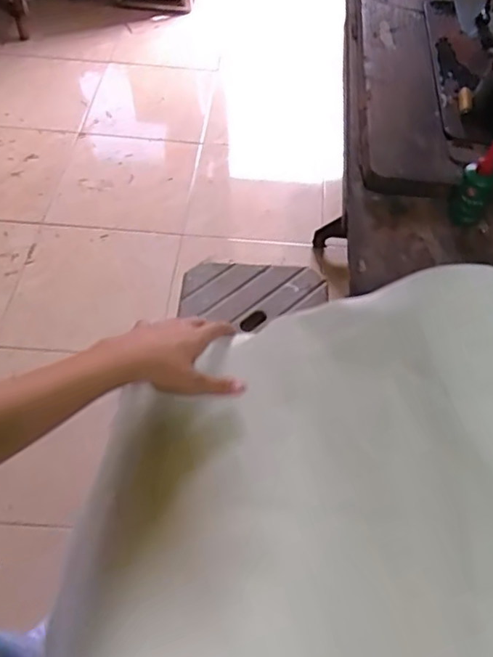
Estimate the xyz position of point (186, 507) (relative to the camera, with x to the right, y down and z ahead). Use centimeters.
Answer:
(-4.9, 15.2, 51.7)

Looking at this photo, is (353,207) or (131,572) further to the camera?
(353,207)

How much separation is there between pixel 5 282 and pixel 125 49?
110.7 centimetres

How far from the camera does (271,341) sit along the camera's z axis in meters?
0.582

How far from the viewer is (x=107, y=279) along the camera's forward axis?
1.526 m

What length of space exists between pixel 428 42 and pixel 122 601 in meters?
0.839

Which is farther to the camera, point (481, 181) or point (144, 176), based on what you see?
point (144, 176)

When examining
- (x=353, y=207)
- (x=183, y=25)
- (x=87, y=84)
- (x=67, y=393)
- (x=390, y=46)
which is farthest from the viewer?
(x=183, y=25)

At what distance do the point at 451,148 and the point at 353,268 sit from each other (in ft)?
0.768

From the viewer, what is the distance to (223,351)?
0.606m

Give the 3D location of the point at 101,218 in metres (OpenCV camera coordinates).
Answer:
(-0.399, -0.308, 1.630)

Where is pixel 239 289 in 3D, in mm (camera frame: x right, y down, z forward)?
(-11, -74, 1059)

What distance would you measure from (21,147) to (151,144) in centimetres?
38.2

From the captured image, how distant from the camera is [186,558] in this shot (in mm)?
493

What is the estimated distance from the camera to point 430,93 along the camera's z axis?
0.796m

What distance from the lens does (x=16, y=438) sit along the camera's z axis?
44.4 centimetres

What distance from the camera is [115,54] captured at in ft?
6.939

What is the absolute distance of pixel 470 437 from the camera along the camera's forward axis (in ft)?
1.547

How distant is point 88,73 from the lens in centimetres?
198.0

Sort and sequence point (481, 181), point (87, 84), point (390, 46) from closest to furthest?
point (481, 181) < point (390, 46) < point (87, 84)

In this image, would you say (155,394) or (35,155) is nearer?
(155,394)

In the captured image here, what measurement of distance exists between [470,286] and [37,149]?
1.624 metres

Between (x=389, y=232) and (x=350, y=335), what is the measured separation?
0.719 ft
